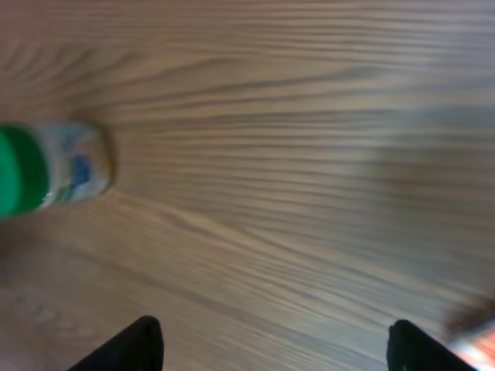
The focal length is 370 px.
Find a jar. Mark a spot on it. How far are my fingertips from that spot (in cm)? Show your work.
Where the fingertips would meet: at (277, 336), depth: about 9.5 cm
Jar: at (36, 165), depth: about 25.3 cm
Forward = object depth - fingertip depth = 25.3 - 9.5 = 15.8 cm
Right of the fingertips: about -16.8 cm
Down from the fingertips: about -6.0 cm
Total distance = sqrt(forward^2 + right^2 + down^2) = sqrt(15.8^2 + (-16.8)^2 + (-6.0)^2) = 23.8 cm
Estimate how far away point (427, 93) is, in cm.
20.6
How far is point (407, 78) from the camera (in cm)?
20.9
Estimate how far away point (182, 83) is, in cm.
27.3
